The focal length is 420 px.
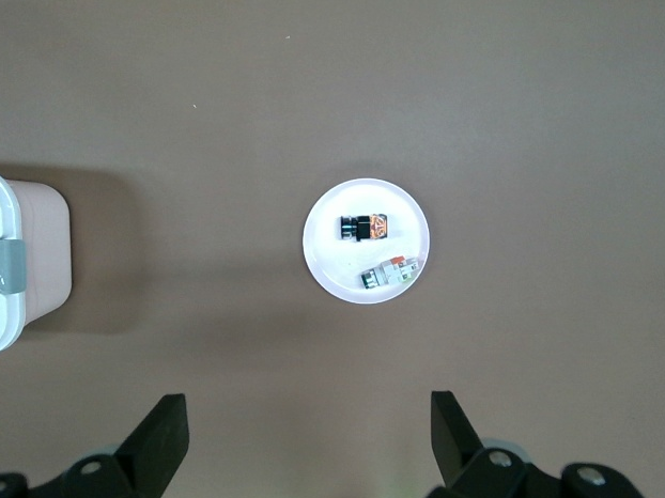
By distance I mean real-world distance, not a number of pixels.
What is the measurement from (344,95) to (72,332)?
56.8 cm

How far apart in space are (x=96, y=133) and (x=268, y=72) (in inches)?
10.83

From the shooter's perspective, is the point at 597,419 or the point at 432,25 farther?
the point at 597,419

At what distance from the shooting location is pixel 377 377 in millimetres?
650

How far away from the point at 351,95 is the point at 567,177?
1.104 ft

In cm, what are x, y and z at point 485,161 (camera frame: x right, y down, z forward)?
(22.3, -12.7, 59.9)

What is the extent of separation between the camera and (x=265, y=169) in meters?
0.616

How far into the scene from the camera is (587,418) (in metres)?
0.643

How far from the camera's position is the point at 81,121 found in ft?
2.025

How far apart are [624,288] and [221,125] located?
649 millimetres

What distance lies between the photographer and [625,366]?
24.76 inches

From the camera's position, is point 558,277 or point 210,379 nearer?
point 558,277

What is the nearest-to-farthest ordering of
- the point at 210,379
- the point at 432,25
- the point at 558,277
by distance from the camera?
the point at 432,25, the point at 558,277, the point at 210,379

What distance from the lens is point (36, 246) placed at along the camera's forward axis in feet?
1.775

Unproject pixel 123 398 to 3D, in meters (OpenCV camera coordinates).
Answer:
(-0.342, 0.244, 0.674)

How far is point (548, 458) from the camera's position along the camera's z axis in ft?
2.150

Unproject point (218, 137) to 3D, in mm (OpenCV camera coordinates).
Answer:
(-168, -165, 612)

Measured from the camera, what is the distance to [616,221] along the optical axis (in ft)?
1.972

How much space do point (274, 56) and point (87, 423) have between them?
660 millimetres

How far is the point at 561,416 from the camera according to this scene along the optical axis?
0.645 meters

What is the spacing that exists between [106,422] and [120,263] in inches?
10.69

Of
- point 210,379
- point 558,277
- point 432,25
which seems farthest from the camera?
point 210,379
